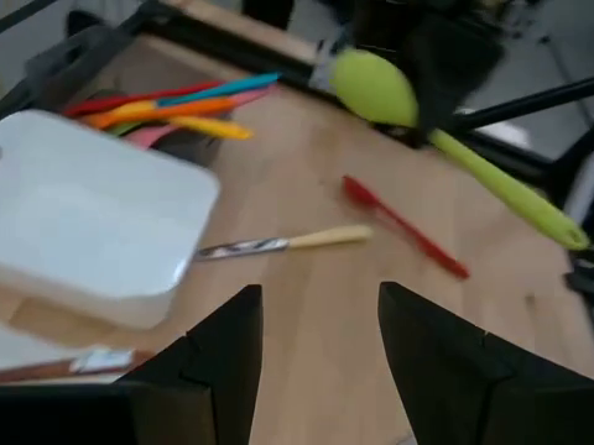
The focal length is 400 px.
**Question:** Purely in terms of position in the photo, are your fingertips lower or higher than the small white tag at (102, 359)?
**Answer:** higher

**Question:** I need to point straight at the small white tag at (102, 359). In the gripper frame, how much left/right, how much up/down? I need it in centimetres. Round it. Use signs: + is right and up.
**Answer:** [-12, -10]

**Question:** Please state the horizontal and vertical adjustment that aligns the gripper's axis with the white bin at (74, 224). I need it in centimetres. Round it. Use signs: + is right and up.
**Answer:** [-21, -7]

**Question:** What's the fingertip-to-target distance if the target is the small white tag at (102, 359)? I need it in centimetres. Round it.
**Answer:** 18

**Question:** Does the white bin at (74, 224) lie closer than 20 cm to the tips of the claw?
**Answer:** nope

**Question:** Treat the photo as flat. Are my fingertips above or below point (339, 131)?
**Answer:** below

